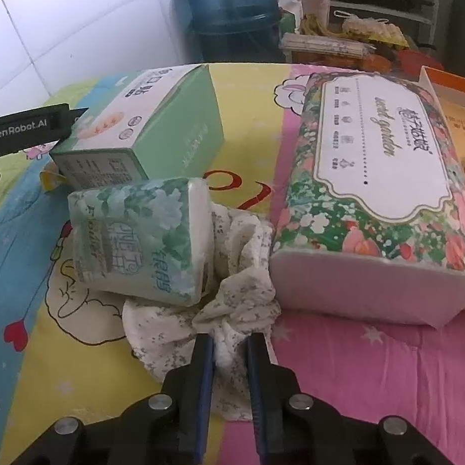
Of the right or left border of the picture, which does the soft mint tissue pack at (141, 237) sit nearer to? Left
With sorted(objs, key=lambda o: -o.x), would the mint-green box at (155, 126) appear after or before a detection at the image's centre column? After
